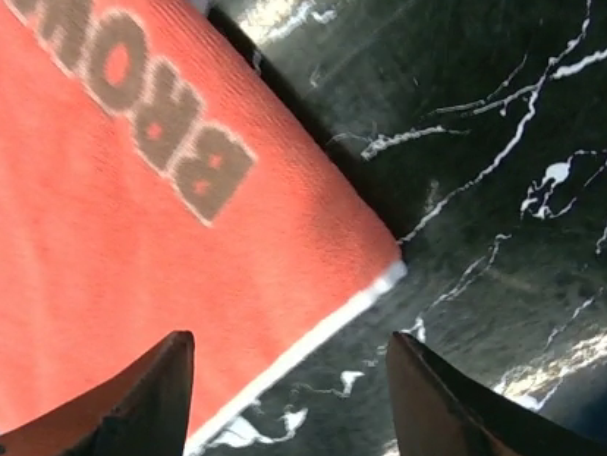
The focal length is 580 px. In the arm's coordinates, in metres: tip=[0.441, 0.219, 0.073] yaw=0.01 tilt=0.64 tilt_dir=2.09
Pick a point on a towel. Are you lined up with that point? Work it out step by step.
Towel: at (63, 179)
Going straight down, the gripper lands at: (344, 278)
Gap right in the image: about -0.117 m
Gap up in the image: about 0.027 m
Image right, in the arm's axes = (cos(yaw), sin(yaw)) = (cos(0.01), sin(0.01)) = (1.000, 0.010)
Image up, in the arm's axes = (-sin(yaw), cos(yaw)) = (-0.010, 1.000)
Move = gap right * image right + gap up * image up = -0.117 * (1.000, 0.010) + 0.027 * (-0.010, 1.000) = (-0.117, 0.026) m
Target = tip + move = (0.441, 0.219) + (-0.117, 0.026) = (0.324, 0.245) m
Length of the move = sqrt((-0.117)^2 + 0.026^2) = 0.120 m
Lined up (within 0.02 m)? 0.120 >= 0.02, so no
